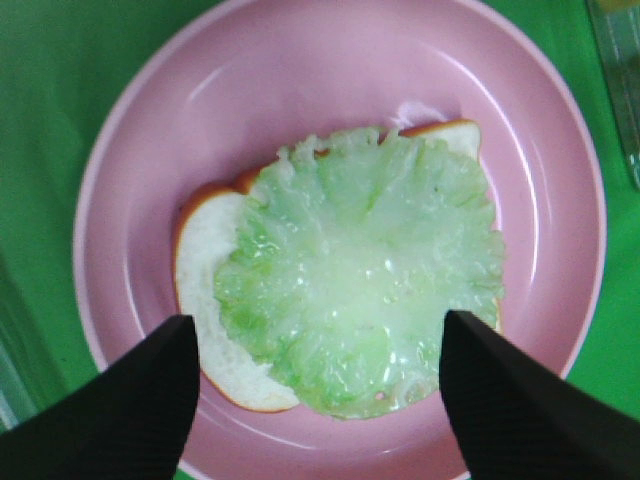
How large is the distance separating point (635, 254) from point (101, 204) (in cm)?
25.3

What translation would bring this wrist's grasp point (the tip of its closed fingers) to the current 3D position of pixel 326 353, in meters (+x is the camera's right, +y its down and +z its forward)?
(0.003, 0.022, 0.074)

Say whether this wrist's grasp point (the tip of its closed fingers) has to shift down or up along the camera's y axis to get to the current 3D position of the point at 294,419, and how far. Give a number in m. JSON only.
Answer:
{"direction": "down", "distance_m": 0.054}

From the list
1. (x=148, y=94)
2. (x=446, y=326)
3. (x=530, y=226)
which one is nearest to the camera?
(x=446, y=326)

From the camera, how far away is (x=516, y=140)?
0.215 m

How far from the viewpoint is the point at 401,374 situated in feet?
0.671

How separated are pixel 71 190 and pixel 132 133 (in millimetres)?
42

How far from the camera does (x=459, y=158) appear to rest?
0.644ft

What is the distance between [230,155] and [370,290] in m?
0.077

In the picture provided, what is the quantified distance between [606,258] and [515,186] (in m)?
0.073

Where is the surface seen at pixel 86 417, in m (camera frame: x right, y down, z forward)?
(-0.035, 0.030, 0.075)

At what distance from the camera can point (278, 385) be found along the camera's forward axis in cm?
19.6

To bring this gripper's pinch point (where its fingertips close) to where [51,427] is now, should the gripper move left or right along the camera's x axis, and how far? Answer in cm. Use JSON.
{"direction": "left", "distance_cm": 3.9}

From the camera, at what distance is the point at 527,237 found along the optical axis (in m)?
0.226

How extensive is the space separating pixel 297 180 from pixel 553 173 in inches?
4.50

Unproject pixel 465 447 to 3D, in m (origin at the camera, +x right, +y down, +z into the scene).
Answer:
(0.032, 0.049, 0.107)

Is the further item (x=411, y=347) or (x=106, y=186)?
(x=411, y=347)

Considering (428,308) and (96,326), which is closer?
(96,326)

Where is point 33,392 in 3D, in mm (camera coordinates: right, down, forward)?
(-112, 69, 196)

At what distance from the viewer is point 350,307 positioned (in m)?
0.194

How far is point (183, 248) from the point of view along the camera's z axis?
18.1 centimetres

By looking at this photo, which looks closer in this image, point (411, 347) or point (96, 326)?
point (96, 326)

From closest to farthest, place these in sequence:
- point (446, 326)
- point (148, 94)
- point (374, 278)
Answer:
point (446, 326)
point (148, 94)
point (374, 278)

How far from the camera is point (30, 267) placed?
191mm

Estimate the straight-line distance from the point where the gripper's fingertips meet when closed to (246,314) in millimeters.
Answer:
69

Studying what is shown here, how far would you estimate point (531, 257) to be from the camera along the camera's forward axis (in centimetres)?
22.7

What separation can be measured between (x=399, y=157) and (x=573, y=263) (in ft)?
0.318
